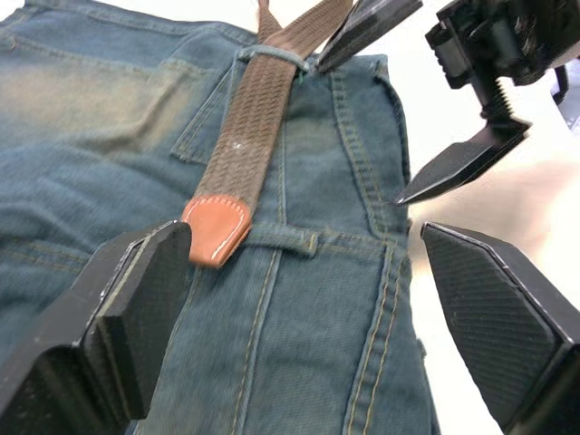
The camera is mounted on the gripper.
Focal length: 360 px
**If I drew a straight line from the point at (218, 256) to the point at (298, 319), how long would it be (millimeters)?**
Approx. 47 millimeters

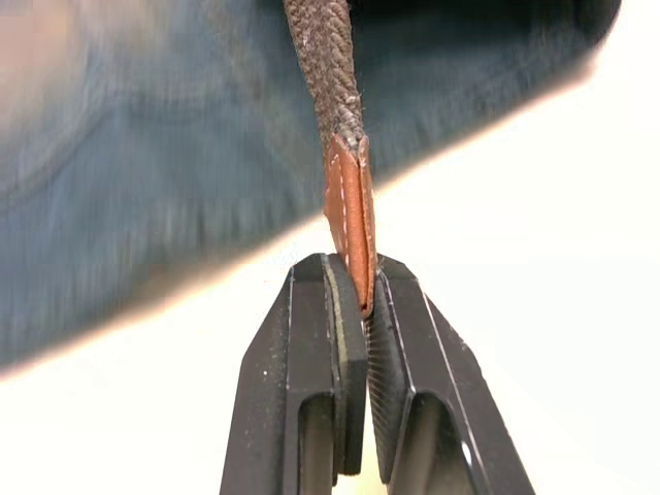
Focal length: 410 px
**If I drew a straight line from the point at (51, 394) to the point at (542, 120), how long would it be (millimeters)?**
Approx. 264 millimeters

